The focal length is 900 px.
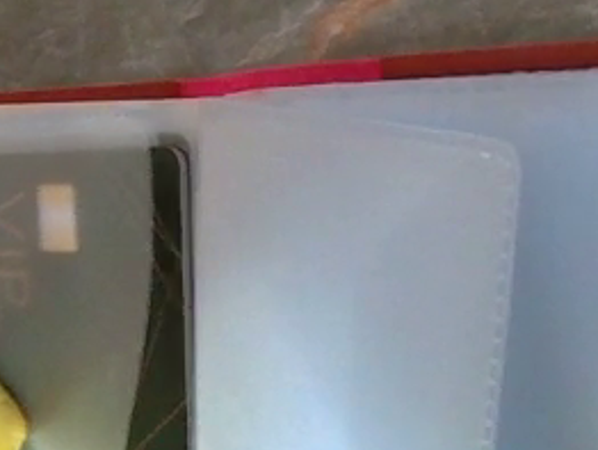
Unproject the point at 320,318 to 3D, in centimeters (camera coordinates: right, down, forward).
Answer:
(0.3, 1.2, 11.6)

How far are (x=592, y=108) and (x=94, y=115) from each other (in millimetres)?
81

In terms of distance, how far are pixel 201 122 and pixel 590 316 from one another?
0.063 meters

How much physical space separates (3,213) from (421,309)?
0.084 meters

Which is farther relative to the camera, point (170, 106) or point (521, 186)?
point (170, 106)

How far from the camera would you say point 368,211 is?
0.111 m

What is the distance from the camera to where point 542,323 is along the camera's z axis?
0.316 feet

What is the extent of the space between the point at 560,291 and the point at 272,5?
0.064m

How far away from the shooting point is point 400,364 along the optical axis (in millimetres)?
108

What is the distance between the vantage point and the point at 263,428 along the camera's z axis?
0.402 ft

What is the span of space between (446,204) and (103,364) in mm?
67

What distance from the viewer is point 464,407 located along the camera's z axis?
10.2 cm

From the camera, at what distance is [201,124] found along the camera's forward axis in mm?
130

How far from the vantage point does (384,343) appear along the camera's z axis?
0.359 feet

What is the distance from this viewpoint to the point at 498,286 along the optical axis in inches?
3.93

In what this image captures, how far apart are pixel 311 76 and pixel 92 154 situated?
0.038 m

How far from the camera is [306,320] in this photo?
11.7 centimetres

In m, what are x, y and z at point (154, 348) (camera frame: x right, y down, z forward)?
(-0.022, 0.019, 0.136)

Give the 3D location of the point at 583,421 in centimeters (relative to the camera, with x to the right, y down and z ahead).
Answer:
(3.1, 2.1, 9.3)

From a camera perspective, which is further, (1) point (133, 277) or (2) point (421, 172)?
(1) point (133, 277)
